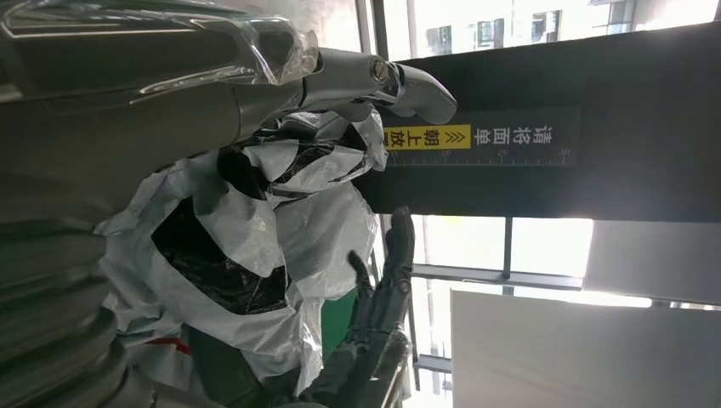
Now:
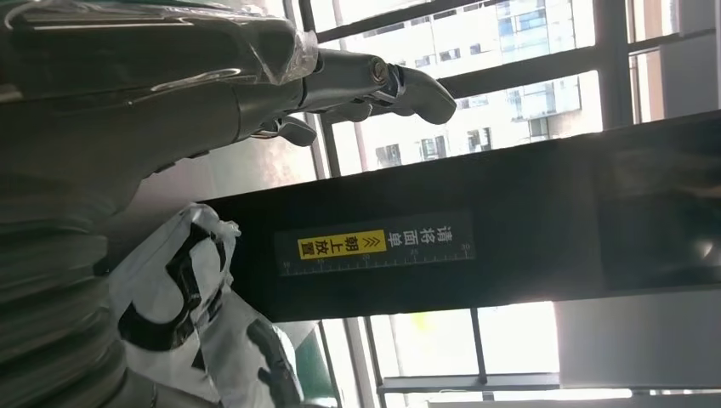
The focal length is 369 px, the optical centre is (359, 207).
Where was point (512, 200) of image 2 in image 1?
[637, 100]
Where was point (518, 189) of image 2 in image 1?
[649, 86]
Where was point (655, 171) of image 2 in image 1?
out of view
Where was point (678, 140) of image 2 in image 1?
out of view
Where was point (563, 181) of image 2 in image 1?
[716, 79]
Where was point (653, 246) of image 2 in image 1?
out of view
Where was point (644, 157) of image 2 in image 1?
out of view
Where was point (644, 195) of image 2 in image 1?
out of view
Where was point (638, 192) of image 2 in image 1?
out of view
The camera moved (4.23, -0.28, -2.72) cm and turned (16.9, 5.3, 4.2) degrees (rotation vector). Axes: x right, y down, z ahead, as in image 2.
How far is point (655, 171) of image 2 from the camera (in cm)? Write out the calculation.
In image 1: out of view, so can't triangulate
Estimated depth ≈ 31.2 cm
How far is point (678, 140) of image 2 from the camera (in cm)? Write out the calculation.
In image 1: out of view, so can't triangulate
Estimated depth ≈ 30.6 cm
